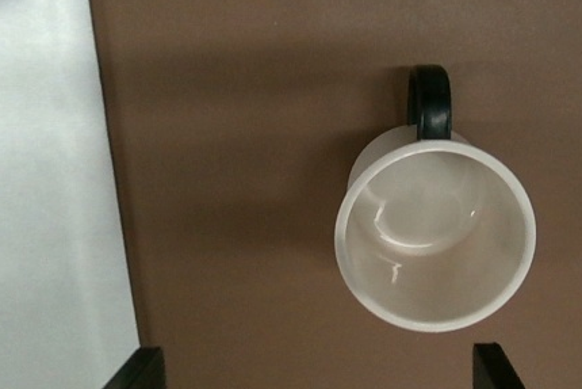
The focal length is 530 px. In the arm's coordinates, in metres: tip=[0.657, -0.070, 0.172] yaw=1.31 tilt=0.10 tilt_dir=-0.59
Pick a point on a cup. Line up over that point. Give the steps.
Cup: at (435, 231)
Where the gripper would land: (337, 245)
Error right in the image ≈ 0.057 m
Error up in the image ≈ -0.020 m, ignoring height (the point only appears above the landing spot because of the viewpoint)
Image right, in the arm's axes = (cos(yaw), sin(yaw)) = (cos(1.31), sin(1.31)) = (0.258, 0.966)
Image up, in the arm's axes = (-sin(yaw), cos(yaw)) = (-0.966, 0.258)
Move = error right × image right + error up × image up = 0.057 × (0.258, 0.966) + (-0.020) × (-0.966, 0.258) = (0.034, 0.050) m
Target = tip + move = (0.657, -0.070) + (0.034, 0.050) = (0.691, -0.020) m
Length of the move = √(0.034² + 0.050²) = 0.060 m
Lined up before the move (within 0.02 m)? 0.060 ≥ 0.02, so no
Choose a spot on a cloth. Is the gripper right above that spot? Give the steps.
Cloth: at (29, 315)
Where the gripper would land: (337, 245)
Error right in the image ≈ -0.217 m
Error up in the image ≈ -0.082 m
Image right, in the arm's axes = (cos(yaw), sin(yaw)) = (cos(1.31), sin(1.31)) = (0.258, 0.966)
Image up, in the arm's axes = (-sin(yaw), cos(yaw)) = (-0.966, 0.258)
Move = error right × image right + error up × image up = -0.217 × (0.258, 0.966) + (-0.082) × (-0.966, 0.258) = (0.023, -0.231) m
Target = tip + move = (0.657, -0.070) + (0.023, -0.231) = (0.680, -0.301) m
Length of the move = √(0.023² + (-0.231)²) = 0.232 m
Lined up (within 0.02 m)? 0.232 ≥ 0.02, so no
